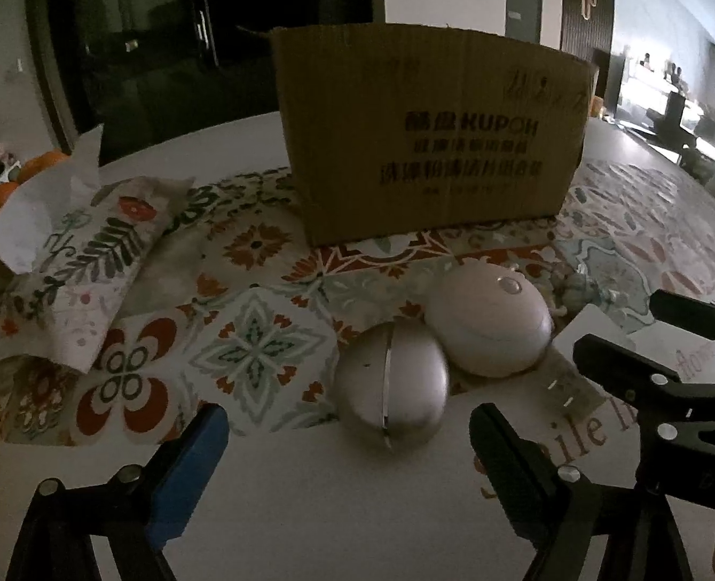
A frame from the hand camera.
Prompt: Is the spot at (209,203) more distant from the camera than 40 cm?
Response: no

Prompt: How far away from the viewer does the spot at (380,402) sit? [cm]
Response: 12.4 cm

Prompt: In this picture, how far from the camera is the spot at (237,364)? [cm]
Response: 16.8 cm

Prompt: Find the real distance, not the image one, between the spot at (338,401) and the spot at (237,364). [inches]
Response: 2.7 in

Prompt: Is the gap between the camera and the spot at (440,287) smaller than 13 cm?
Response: no

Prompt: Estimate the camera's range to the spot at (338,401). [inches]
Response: 5.2 in

